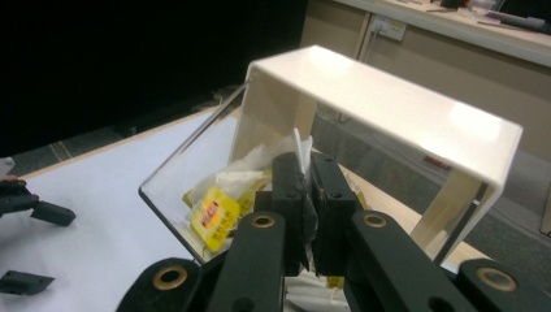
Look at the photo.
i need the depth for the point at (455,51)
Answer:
48.5 in
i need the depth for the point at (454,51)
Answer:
48.6 in
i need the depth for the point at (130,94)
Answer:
38.5 in
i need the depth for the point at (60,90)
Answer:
32.2 in
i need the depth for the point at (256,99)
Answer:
7.1 in
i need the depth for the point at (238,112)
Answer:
7.1 in
